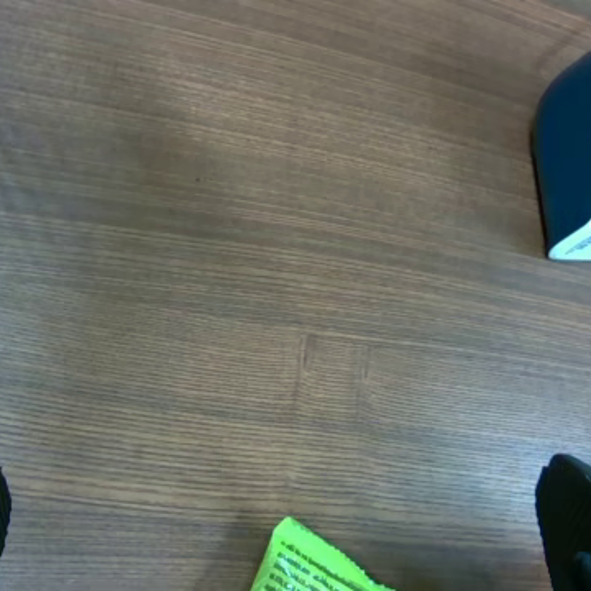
**Would the fingertips go beyond being level with the green packet if the gripper moved 4.1cm the way it points?**
no

**Which way should the gripper move sideways to get away from the green packet, left or right?**
left

